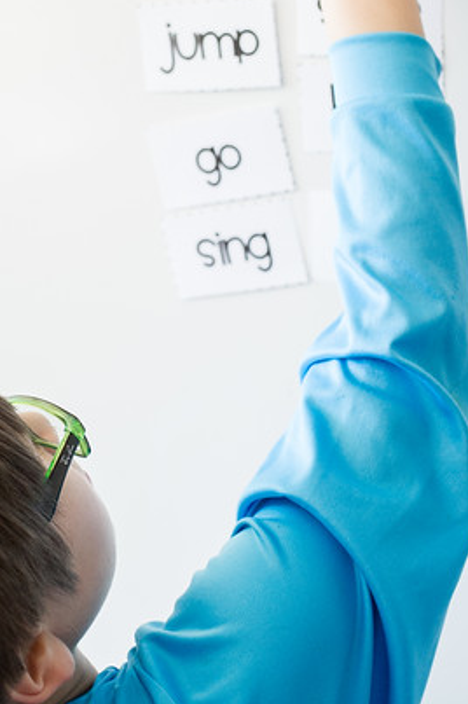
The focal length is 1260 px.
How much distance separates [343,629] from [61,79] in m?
0.39

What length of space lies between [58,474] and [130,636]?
36 cm

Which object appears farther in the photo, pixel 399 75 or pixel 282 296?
pixel 282 296

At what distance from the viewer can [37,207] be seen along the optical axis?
811 millimetres

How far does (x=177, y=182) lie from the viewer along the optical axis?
77 cm

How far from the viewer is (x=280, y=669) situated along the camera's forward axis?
0.55 m

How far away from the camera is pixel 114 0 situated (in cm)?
74

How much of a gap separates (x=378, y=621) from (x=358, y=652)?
19mm

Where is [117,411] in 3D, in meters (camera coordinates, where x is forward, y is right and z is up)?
(0.84, -0.08, -0.04)

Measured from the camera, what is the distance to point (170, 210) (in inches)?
30.6

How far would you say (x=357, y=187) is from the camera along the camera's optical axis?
1.94 ft

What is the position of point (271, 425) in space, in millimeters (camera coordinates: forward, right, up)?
(813, 24, -46)

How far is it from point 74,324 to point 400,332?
12.5 inches

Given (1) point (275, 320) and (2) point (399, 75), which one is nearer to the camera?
(2) point (399, 75)

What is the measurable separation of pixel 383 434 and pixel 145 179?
0.92 feet

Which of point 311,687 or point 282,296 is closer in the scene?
point 311,687

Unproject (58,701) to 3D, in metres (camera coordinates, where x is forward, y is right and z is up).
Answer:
(0.60, -0.08, -0.16)

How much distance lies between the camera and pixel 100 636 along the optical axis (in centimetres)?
92

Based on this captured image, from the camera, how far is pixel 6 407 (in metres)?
0.57

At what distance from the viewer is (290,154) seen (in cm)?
74

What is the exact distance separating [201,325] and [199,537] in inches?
6.2
